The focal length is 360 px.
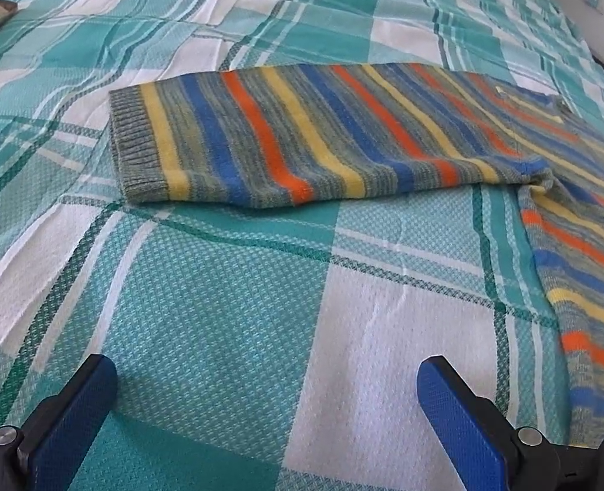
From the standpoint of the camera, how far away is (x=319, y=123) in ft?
0.659

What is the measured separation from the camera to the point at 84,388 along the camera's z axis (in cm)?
7.8

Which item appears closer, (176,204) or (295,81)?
(176,204)

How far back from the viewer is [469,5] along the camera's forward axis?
64.8cm

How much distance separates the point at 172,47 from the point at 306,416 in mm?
255

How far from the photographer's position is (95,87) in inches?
7.70

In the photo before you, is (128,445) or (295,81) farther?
(295,81)

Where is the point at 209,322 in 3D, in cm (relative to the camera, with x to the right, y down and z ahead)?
(-3.2, 2.7, 12.2)

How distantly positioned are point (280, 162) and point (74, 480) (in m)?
0.163

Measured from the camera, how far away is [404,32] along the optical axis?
0.328 meters

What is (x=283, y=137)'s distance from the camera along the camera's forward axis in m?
0.188

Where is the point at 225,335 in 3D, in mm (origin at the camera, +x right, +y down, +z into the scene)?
(-26, 31, 120)

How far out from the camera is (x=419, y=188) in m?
0.186

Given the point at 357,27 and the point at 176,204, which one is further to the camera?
the point at 357,27

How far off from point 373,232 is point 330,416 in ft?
0.275

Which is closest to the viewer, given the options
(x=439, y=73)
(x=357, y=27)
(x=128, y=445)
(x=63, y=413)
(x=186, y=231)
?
(x=63, y=413)

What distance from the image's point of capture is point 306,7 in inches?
12.48

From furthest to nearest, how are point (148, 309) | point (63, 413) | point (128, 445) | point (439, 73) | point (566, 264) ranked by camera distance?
1. point (439, 73)
2. point (566, 264)
3. point (148, 309)
4. point (128, 445)
5. point (63, 413)

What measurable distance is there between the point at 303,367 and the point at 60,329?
0.291ft

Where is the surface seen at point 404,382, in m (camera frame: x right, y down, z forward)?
(0.038, 0.048, 0.120)

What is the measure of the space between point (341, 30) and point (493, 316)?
0.284 meters

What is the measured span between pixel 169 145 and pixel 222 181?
37mm

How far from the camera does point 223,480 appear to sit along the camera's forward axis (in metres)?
0.092
